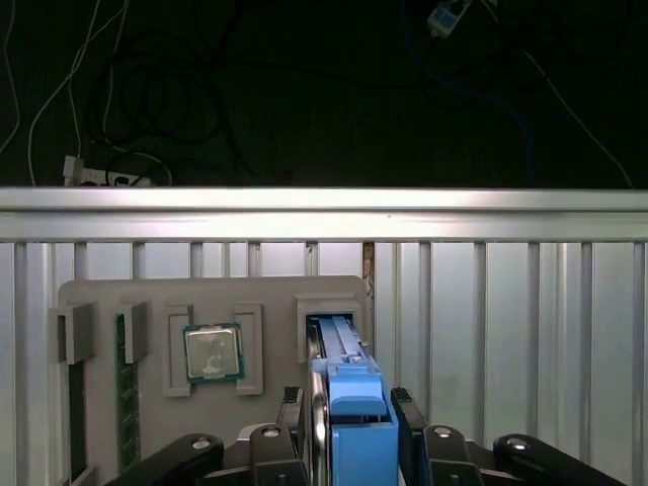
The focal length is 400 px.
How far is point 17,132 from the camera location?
3.581ft

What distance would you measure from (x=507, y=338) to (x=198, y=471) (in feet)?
0.827

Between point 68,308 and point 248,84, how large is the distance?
3.257ft

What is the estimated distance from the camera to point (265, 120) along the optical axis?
1.109m

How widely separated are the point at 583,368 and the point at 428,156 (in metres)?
0.918

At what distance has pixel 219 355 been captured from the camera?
0.258 meters

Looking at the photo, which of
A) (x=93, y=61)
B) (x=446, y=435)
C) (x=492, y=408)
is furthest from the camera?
(x=93, y=61)

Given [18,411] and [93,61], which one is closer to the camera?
[18,411]

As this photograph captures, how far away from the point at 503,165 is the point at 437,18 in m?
0.453

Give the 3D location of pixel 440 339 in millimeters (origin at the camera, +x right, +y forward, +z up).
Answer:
(83, 285, -65)

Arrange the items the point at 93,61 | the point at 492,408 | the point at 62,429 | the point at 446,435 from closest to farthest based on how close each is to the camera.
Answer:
the point at 446,435, the point at 62,429, the point at 492,408, the point at 93,61

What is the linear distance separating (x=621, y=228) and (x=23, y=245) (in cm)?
42.4

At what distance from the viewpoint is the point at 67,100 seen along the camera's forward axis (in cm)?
109.5

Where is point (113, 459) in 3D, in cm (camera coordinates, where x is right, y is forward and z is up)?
(-14.2, 26.6, -14.2)

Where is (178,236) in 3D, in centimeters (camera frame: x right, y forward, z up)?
(-10.1, 27.7, 0.8)

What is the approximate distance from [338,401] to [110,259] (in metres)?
0.218

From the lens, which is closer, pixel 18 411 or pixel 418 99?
pixel 18 411

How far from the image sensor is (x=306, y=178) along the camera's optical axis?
1116 millimetres

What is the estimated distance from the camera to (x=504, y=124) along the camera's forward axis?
114.1cm

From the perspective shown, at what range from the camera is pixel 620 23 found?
45.29 inches

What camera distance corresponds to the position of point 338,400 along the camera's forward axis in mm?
122

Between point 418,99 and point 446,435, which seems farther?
point 418,99

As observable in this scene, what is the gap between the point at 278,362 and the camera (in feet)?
0.887
